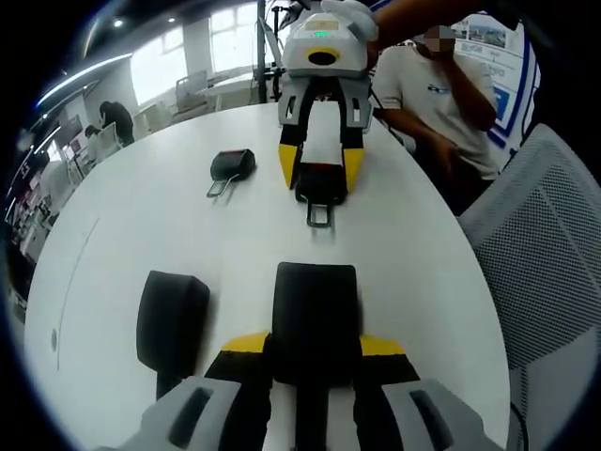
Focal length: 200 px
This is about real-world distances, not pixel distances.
The spot at (297, 123) and the spot at (435, 198) are 19.2 cm apart.
From the viewpoint of this photo, the spot at (297, 123) is 18.3 cm away.
The nearer to the camera, of the spot at (368, 233) and the spot at (376, 292), is the spot at (376, 292).
